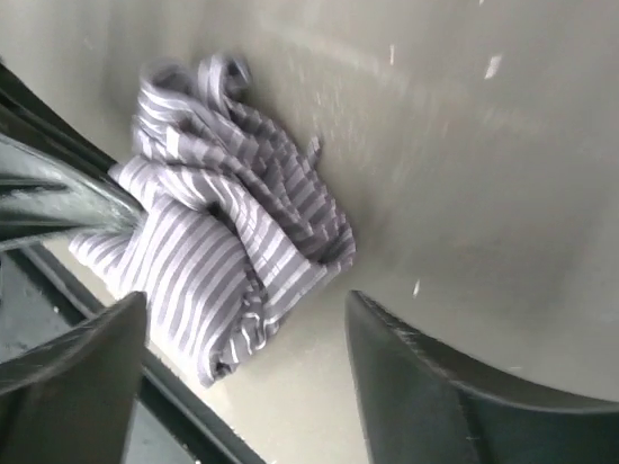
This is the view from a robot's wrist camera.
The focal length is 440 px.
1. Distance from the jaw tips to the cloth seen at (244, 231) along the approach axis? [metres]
about 0.025 metres
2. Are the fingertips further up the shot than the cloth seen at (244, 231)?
no
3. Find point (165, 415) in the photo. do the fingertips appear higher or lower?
higher
